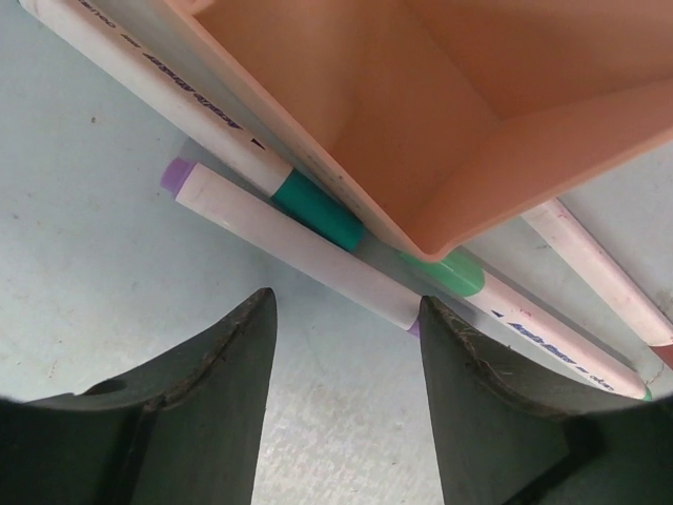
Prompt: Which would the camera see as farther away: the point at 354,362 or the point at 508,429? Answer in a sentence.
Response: The point at 354,362, it's more distant.

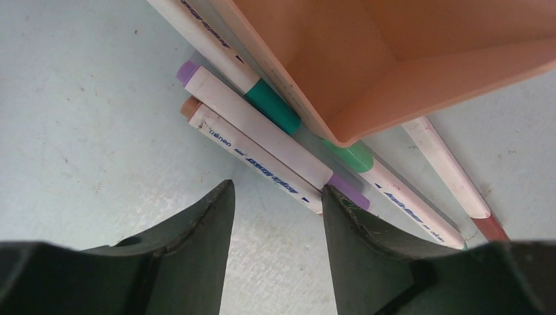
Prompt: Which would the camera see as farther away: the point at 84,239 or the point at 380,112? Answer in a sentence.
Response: The point at 84,239, it's more distant.

